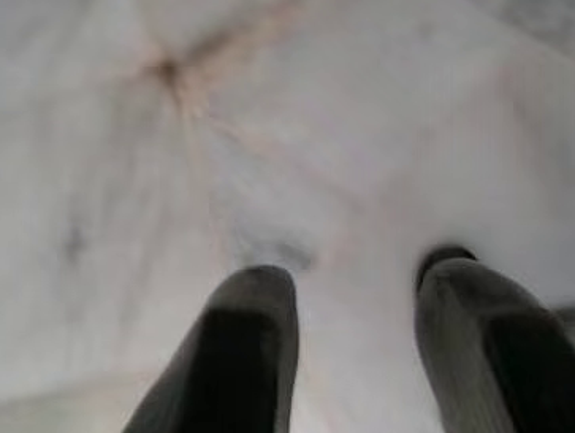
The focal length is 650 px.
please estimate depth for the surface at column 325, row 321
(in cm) 67.9
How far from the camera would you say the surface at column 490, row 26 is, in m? 0.660
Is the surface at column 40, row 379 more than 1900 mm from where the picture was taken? no
